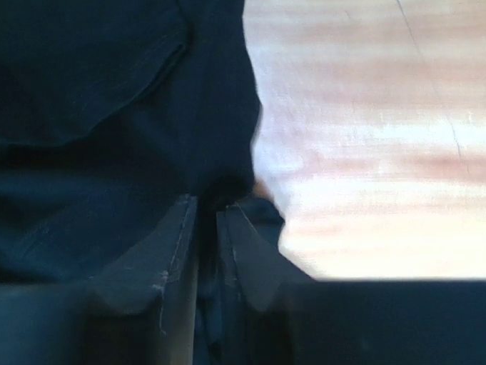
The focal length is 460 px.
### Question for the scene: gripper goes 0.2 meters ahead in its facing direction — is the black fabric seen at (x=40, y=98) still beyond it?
No

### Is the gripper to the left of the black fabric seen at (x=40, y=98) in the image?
No

